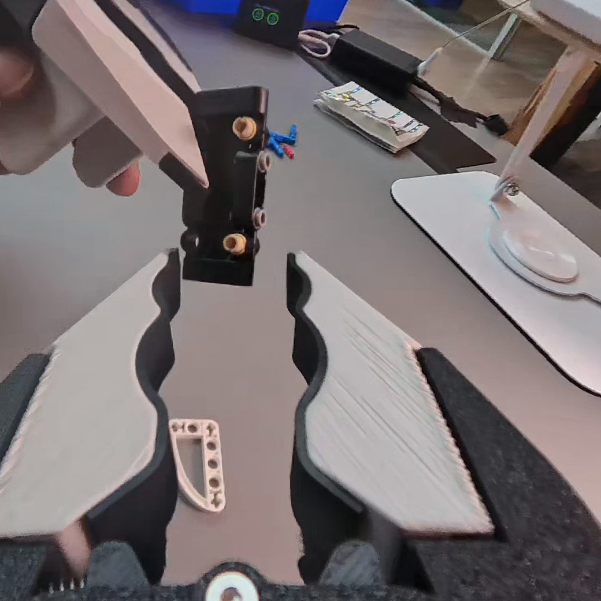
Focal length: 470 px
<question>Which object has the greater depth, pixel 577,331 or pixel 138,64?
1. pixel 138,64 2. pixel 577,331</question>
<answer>2</answer>
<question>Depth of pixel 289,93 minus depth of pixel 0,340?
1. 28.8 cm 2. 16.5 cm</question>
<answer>1</answer>
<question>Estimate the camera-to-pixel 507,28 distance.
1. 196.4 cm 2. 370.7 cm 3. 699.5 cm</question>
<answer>2</answer>
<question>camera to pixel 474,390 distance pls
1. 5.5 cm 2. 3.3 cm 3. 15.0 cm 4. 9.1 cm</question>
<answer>4</answer>
